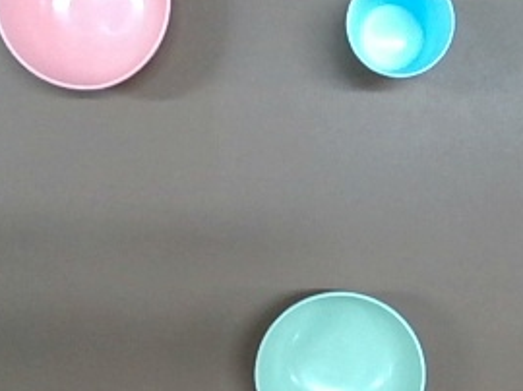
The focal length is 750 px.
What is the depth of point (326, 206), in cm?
63.0
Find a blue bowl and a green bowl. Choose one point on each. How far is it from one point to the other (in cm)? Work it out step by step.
Blue bowl: at (401, 14), depth ≈ 59.8 cm
Green bowl: at (341, 362), depth ≈ 64.4 cm
Offset across the image ≈ 29.0 cm
Depth offset = 64.4 - 59.8 = 4.6 cm
Straight-line distance = √(offset across the image² + depth offset²) = √(29.0² + 4.6²) = 29.4 cm
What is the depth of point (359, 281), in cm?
63.8
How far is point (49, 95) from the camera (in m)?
0.62
